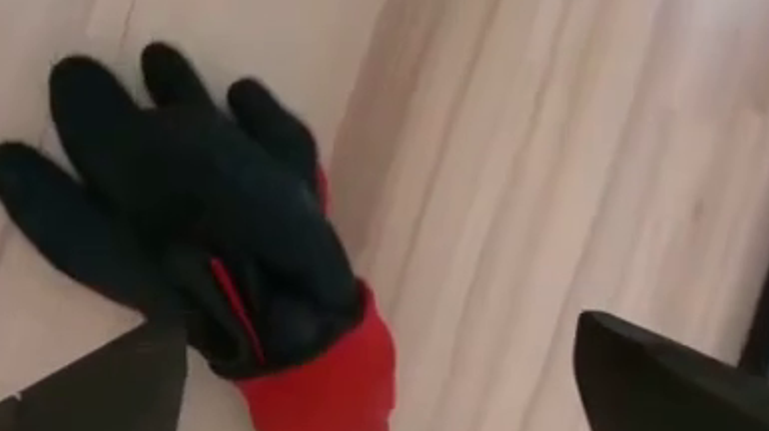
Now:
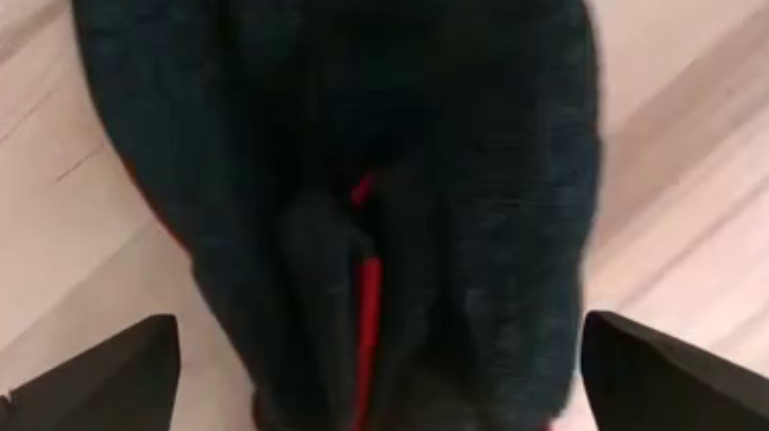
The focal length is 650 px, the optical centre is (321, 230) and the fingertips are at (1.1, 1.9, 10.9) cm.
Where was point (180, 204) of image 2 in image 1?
[119, 287]
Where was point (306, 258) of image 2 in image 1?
[185, 276]
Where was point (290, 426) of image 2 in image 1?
[225, 358]
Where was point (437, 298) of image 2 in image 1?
[255, 259]
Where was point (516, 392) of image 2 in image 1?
[319, 280]
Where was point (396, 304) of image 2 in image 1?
[241, 274]
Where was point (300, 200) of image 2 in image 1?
[170, 252]
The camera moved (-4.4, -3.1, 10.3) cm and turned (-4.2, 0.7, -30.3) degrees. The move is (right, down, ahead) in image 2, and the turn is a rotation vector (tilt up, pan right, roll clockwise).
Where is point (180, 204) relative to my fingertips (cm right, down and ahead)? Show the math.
In image 1: (119, 287)
Lens distortion: small
Corrected for the turn = (119, 287) rotated by (4.2, -0.7, 30.3) degrees = (121, 129)
Parallax in y = 129 - 204 = -75 px
Pixels from centre = 129 - 230 = -101 px
Depth = (focal length * move down - pixels from centre * move ahead) / parallax = (650 * (-3.1) - (-101) * 10.3) / (-75) = (-2015 - (-1040.3)) / (-75) = -974.7 / (-75) = 13.0 cm
Right of the camera = (x - centre x) * depth / focal length = (180 - 321) * 13.0 / 650 = -2.8 cm
Down from the camera = (y - centre y) * depth / focal length = (204 - 230) * 13.0 / 650 = -0.5 cm
Offset = (right, down, depth) - fingertips = (-2.8, -0.5, 13.0) - (1.1, 1.9, 10.9) = (-3.9, -2.4, 2.1) cm
If I closed now, would that point be between the fingertips? no
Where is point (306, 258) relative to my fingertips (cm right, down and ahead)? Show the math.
In image 1: (185, 276)
Lens distortion: small
Corrected for the turn = (185, 276) rotated by (4.2, -0.7, 30.3) degrees = (185, 153)
Parallax in x = 185 - 306 = -121 px
Pixels from centre = 185 - 321 = -136 px
Depth = (focal length * move right - pixels from centre * move ahead) / parallax = (650 * (-4.4) - (-136) * 10.3) / (-121) = (-2860 - (-1400.8)) / (-121) = -1459.2 / (-121) = 12.1 cm
Right of the camera = (x - centre x) * depth / focal length = (306 - 321) * 12.1 / 650 = -0.3 cm
Down from the camera = (y - centre y) * depth / focal length = (258 - 230) * 12.1 / 650 = 0.5 cm
Offset = (right, down, depth) - fingertips = (-0.3, 0.5, 12.1) - (1.1, 1.9, 10.9) = (-1.4, -1.4, 1.2) cm
If I closed now, would that point be between the fingertips? no
